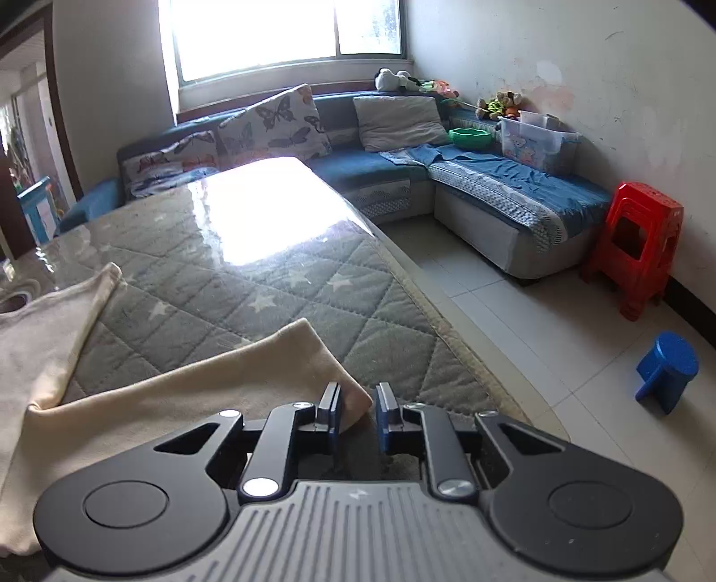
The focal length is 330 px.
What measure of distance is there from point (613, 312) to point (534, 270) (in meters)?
0.454

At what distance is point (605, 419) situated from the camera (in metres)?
0.818

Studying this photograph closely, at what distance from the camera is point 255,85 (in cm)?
216.3

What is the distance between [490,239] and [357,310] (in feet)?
4.264

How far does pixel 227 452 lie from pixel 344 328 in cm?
16.2

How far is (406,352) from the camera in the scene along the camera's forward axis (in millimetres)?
209

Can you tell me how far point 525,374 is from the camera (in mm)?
1000

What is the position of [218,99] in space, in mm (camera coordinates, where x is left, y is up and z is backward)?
(1101, 1690, -2111)

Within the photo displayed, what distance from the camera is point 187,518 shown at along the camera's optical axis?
4.4 centimetres

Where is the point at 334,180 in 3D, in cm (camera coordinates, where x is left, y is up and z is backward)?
(10.6, 63.0, -152.6)

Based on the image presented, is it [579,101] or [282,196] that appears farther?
[579,101]

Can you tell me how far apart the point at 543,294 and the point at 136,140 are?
247.4 centimetres

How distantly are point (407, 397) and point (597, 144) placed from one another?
1884 millimetres

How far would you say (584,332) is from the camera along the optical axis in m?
1.110

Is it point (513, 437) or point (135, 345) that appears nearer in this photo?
point (513, 437)

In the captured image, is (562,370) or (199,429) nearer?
(199,429)

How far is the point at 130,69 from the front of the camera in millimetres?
1300

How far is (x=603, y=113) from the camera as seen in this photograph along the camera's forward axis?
1.130 metres

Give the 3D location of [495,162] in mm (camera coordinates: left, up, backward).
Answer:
(-745, 798, -1559)

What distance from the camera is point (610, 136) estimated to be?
1.154 meters

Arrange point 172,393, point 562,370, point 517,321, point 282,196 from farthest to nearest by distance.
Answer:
point 517,321, point 562,370, point 282,196, point 172,393

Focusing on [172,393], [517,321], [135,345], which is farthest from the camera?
[517,321]

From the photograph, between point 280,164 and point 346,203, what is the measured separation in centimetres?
26.2
